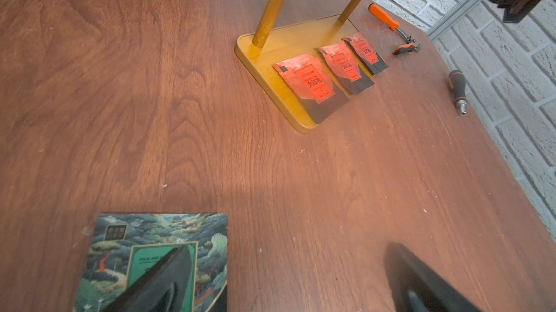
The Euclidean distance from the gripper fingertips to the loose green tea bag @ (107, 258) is 11.3 cm.
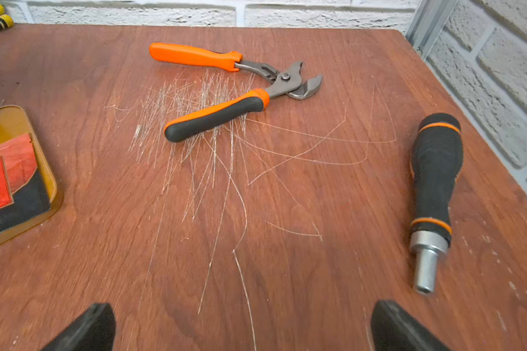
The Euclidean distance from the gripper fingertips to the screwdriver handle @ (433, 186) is 18.3 cm.
